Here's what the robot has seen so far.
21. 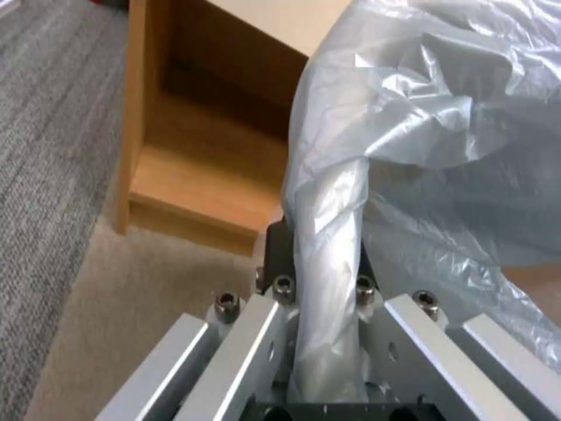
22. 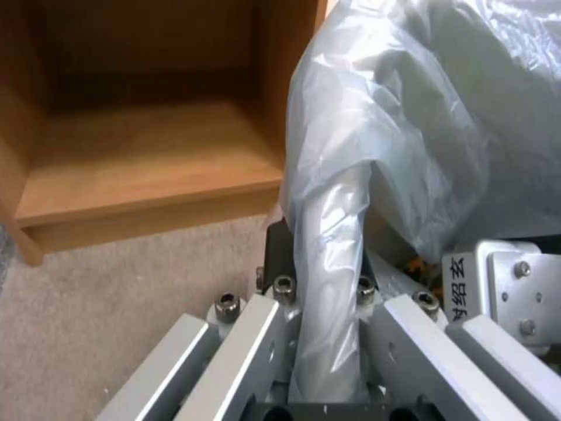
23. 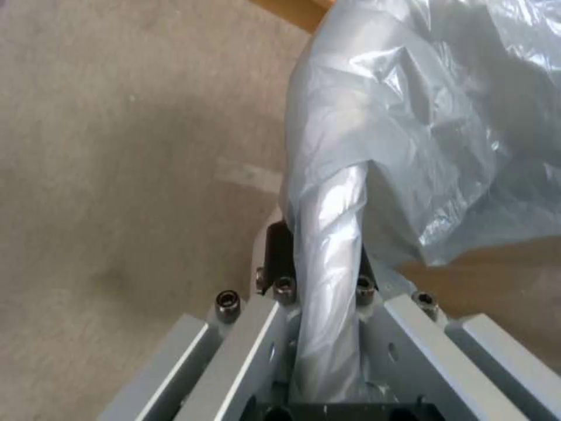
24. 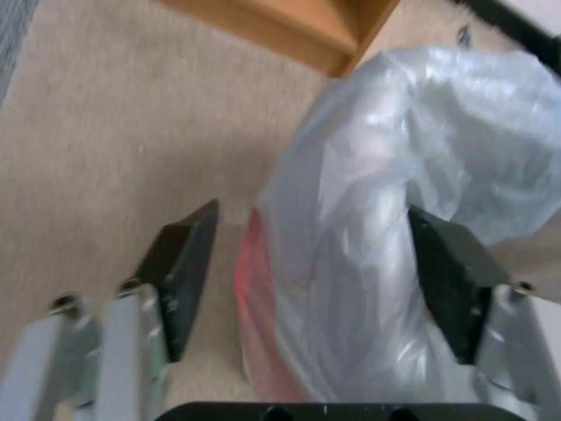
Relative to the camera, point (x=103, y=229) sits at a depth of 0.296 meters.
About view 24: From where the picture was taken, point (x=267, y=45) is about 0.441 meters away.
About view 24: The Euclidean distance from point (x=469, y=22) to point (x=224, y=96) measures 0.732 meters.
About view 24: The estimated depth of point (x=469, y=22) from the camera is 0.761 meters.
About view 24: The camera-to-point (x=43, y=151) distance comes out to 0.303 meters.
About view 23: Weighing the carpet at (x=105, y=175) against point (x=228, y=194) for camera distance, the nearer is the carpet at (x=105, y=175).
